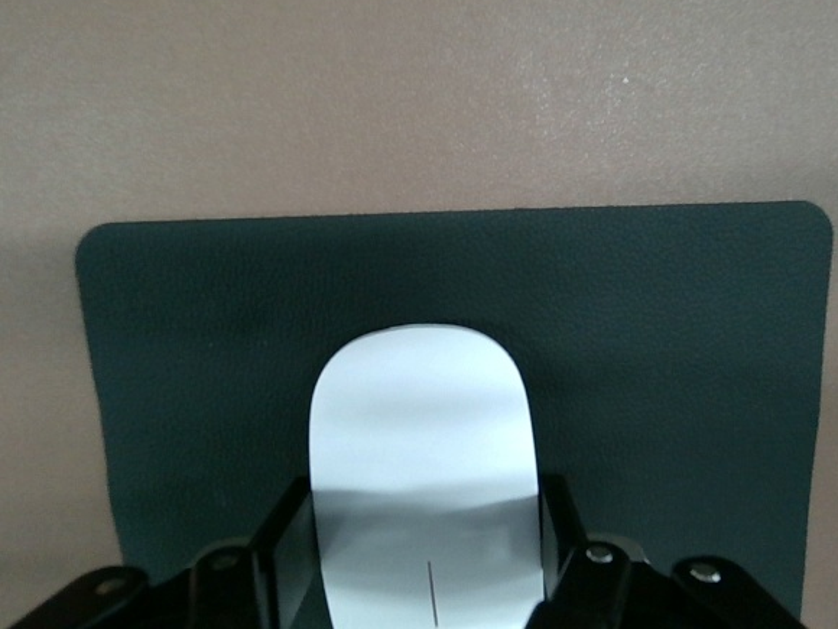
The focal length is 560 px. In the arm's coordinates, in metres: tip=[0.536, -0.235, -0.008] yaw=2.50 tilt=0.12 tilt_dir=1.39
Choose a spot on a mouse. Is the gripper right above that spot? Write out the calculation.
Mouse: at (425, 477)
Where the gripper would land: (431, 500)
Offset right in the image ~ -0.001 m
Offset up in the image ~ 0.014 m
Image right, in the arm's axes = (cos(yaw), sin(yaw)) = (cos(2.50), sin(2.50)) = (-0.801, 0.598)
Image up, in the arm's axes = (-sin(yaw), cos(yaw)) = (-0.598, -0.801)
Move = offset right * image right + offset up * image up = -0.001 * (-0.801, 0.598) + 0.014 * (-0.598, -0.801) = (-0.008, -0.012) m
New position = tip + move = (0.536, -0.235) + (-0.008, -0.012) = (0.528, -0.247) m
Distance to move = sqrt((-0.008)**2 + (-0.012)**2) = 0.014 m
Lined up (within 0.02 m)? 0.014 < 0.02, so yes
